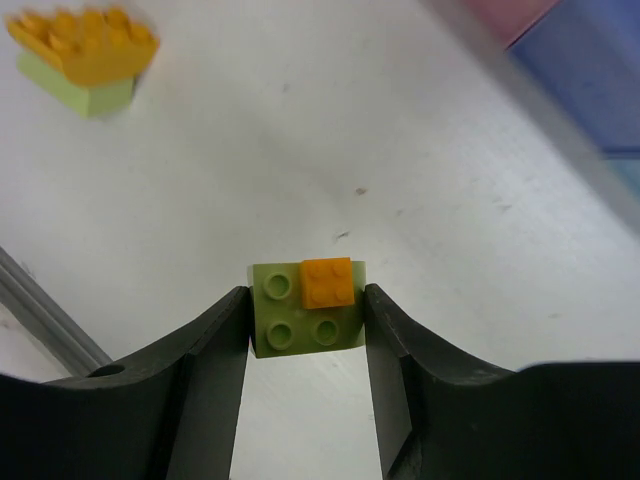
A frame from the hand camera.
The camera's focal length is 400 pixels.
the yellow lego at (325,279) aperture needed (inches):
0.7
farther from lens, the lime green brick at (98,100) or the yellow lego at (325,279):
lime green brick
